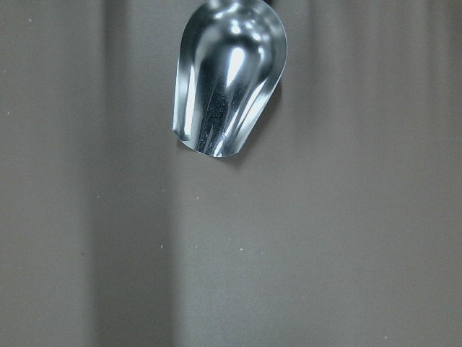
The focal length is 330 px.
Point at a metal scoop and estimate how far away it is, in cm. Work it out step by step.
Position in the image: (233, 50)
Edges: (177, 69), (276, 83)
Apparent size = √((276 - 177)² + (83 - 69)²) = 100 px
Physical size ≈ 9.3 cm
Distance = focal length · physical size / apparent size = 330 · 9.3 / 100 = 30.7 cm
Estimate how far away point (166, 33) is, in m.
0.333
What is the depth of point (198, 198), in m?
0.339
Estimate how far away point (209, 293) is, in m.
0.343
